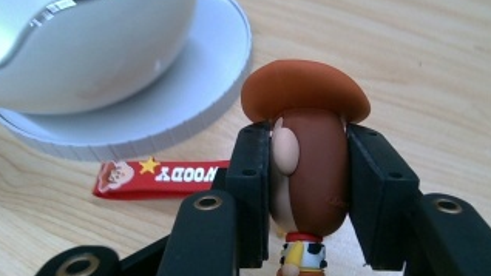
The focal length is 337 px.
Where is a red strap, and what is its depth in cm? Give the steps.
Position in the image: (154, 179)
Opposite edges: (161, 162), (161, 198)
Size in pixels = 198 − 162 = 36 px
Real size ≈ 2.0 cm
Depth = focal length × real size ÷ size in pixels = 337 × 2.0 ÷ 36 = 18.7 cm
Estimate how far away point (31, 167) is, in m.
0.181
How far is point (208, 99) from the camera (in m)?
0.194
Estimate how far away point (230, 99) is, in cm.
20.6
